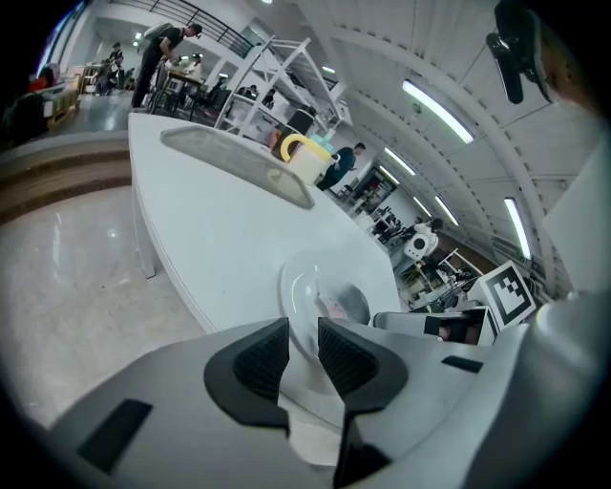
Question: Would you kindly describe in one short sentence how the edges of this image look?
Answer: The edges are dark and curved, with strong fisheye-style distortion.

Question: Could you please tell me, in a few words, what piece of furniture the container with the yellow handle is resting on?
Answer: On the white table.

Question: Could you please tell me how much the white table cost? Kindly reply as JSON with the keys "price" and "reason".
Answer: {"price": null, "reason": "The price of the table can't be told from the photo."}

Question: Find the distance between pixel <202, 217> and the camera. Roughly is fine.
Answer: 5 inches

